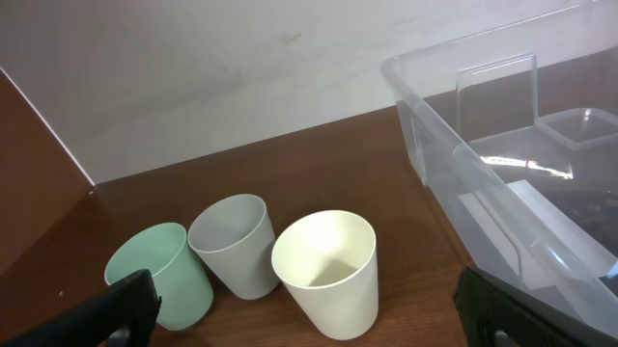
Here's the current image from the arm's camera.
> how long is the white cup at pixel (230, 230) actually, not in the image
102 mm.
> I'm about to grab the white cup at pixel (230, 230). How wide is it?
67 mm.
